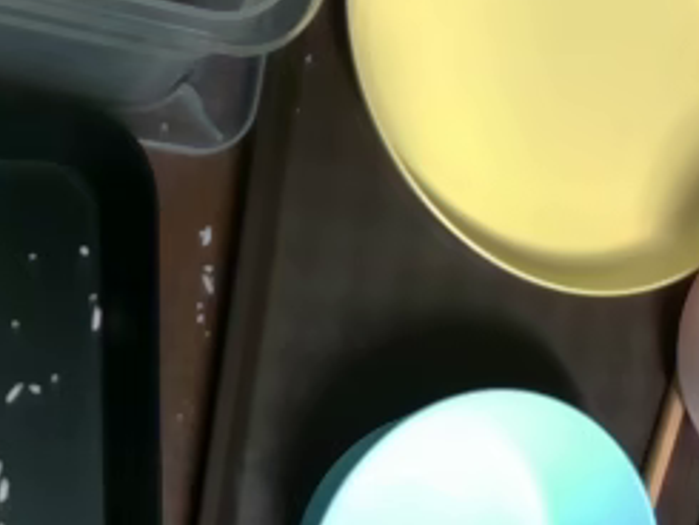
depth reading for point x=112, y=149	10.0 inches.
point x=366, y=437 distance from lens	11.6 inches.
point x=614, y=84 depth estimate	13.6 inches.
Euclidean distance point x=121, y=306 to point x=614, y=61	7.9 inches.
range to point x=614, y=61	13.6 inches.
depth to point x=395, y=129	12.2 inches.
